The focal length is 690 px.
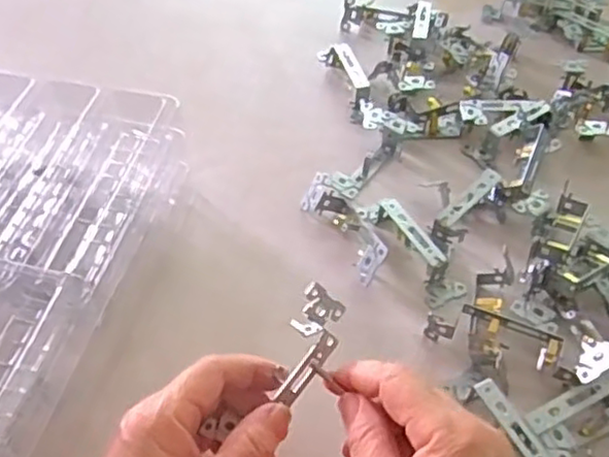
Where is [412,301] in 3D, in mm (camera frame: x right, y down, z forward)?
(78, 53, 503)

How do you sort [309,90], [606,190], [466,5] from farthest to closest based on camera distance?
[466,5]
[309,90]
[606,190]

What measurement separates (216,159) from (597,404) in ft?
1.14

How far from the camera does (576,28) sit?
0.69m

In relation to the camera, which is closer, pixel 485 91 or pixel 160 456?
pixel 160 456

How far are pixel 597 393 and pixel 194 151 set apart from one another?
1.190 ft

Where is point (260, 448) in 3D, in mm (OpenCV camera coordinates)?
(-23, 113, 356)

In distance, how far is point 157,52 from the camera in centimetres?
68.3

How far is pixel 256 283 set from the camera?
51.4cm

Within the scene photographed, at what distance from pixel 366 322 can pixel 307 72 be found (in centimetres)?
28.4

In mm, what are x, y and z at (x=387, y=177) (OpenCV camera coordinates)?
(70, -42, 584)

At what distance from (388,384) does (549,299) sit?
187 mm

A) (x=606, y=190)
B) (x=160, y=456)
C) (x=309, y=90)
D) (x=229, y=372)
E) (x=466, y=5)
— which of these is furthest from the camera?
(x=466, y=5)

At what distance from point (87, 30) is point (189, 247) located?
0.31 meters

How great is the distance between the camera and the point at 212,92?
2.123 feet

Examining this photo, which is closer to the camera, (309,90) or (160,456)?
(160,456)

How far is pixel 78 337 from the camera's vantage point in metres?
0.41

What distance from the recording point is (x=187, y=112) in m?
0.63

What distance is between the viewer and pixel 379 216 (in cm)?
54.6

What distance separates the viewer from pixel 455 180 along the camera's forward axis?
1.921 feet

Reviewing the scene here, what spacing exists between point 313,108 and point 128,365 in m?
0.30

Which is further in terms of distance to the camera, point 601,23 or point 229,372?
point 601,23

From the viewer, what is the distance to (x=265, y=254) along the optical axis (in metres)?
0.53
